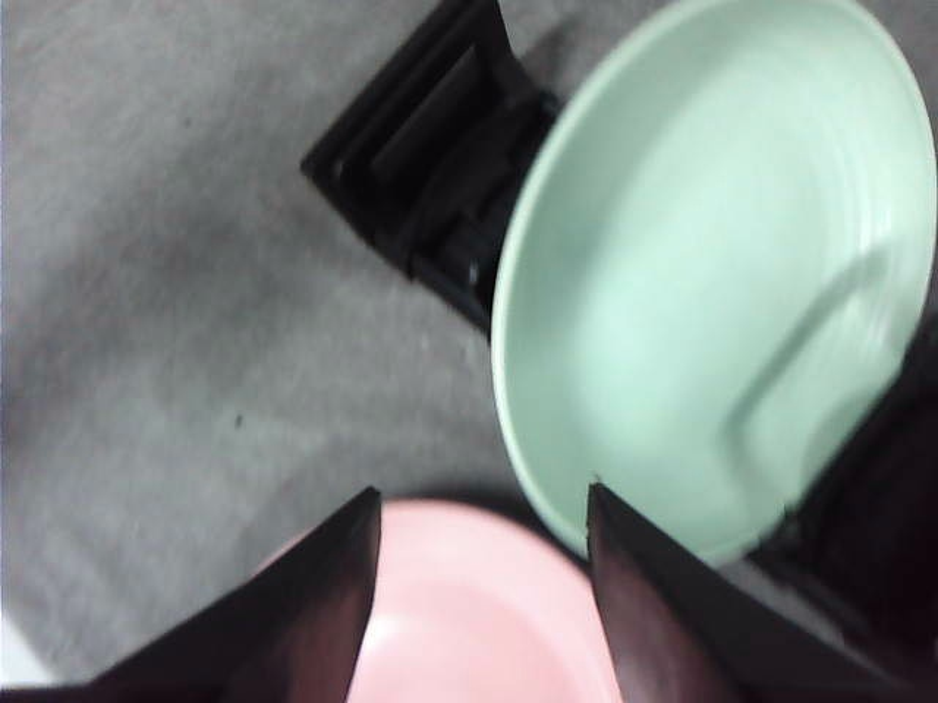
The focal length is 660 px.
1. L/R offset to the pink plate @ column 469, row 617 from the tips? No need to be exact.
Left 6 mm
2. Tell me how to nudge the arm so it's aiming right at the rack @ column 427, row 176. No need to be exact.
Left 26 mm, then up 34 mm
3. Is the pointing axis of your fingers within 40 mm of the green plate @ column 718, row 280?
No
4. Along the approach axis, how far is the green plate @ column 718, row 280 ahead of the jaws? No need to be exact.
144 mm
